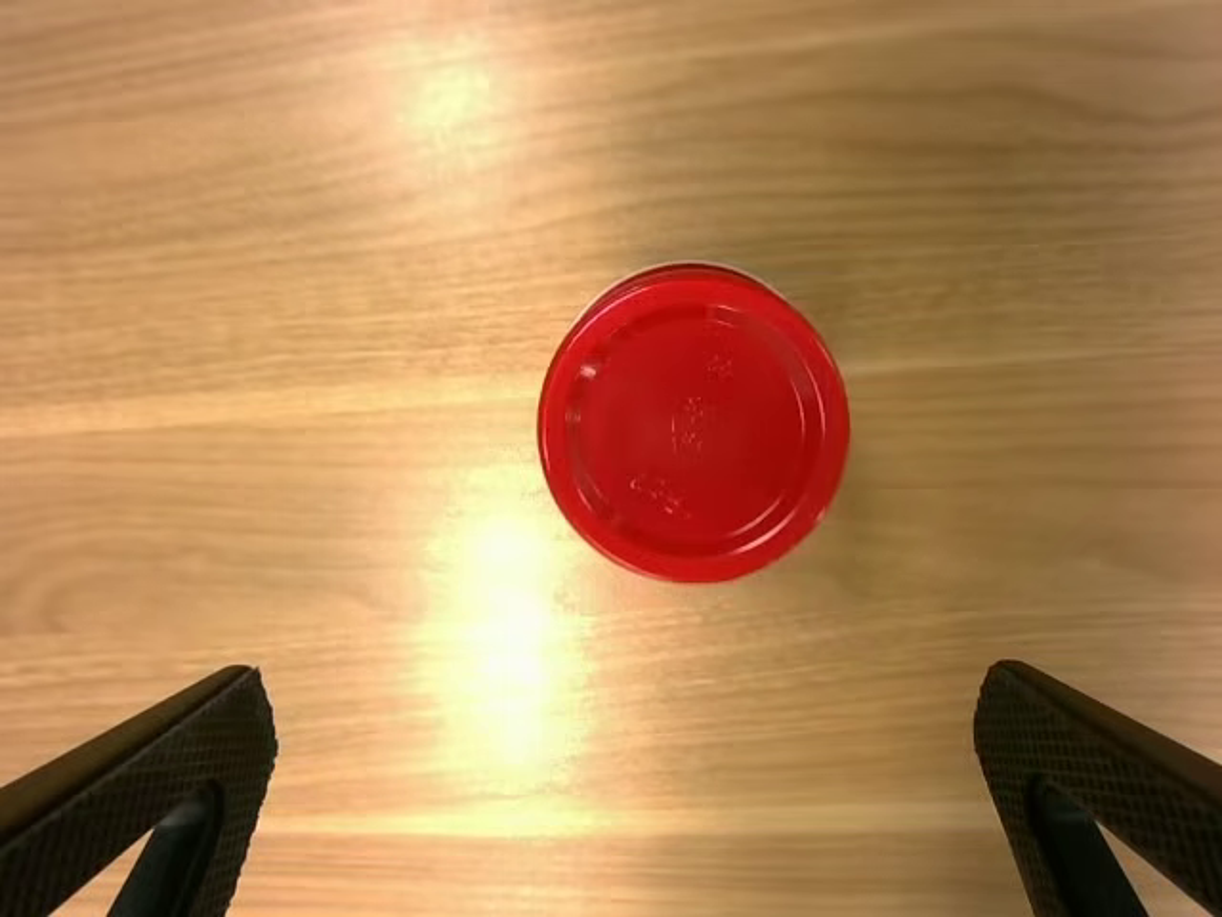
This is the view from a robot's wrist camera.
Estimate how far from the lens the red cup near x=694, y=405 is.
14.8 cm
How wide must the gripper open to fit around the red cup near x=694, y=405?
6.4 cm
